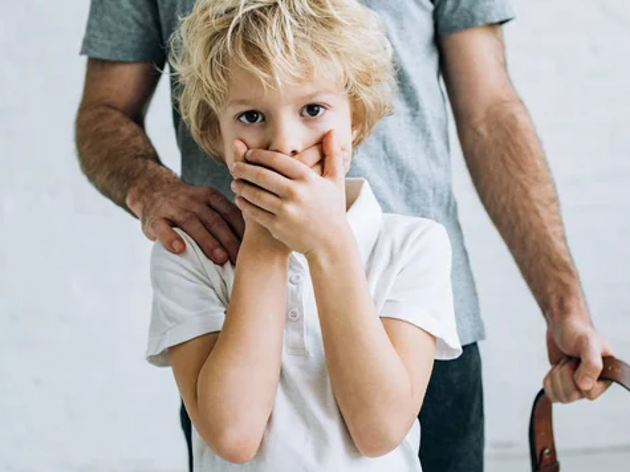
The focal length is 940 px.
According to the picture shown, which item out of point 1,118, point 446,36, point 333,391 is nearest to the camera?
point 333,391

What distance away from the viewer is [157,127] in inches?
124

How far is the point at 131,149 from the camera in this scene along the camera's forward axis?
131 cm

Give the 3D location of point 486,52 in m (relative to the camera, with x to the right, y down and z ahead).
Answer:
(0.24, -0.26, 1.34)

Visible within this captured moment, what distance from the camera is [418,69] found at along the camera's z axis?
1.29 m

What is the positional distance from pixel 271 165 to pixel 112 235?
2311 mm

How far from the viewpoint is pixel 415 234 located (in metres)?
1.04

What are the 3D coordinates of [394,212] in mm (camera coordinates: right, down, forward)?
(106, -31, 1249)

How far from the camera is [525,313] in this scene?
127 inches

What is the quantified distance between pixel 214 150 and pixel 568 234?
7.62ft

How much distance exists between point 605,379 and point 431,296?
0.30 metres

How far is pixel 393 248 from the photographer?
1.02 m

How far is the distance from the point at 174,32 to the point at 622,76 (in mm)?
2324

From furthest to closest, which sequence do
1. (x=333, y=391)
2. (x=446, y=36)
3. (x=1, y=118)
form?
(x=1, y=118) → (x=446, y=36) → (x=333, y=391)

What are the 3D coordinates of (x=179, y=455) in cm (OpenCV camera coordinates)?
(-46, 75, 325)

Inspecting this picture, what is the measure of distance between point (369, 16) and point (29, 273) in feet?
7.67

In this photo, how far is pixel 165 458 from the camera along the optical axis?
3.24 meters

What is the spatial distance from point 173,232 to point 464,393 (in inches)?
20.8

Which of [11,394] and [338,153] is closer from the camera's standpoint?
[338,153]

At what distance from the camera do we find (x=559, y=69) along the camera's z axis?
316cm

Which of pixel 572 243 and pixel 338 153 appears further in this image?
pixel 572 243

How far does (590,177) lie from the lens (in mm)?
3181

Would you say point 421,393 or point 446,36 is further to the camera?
point 446,36
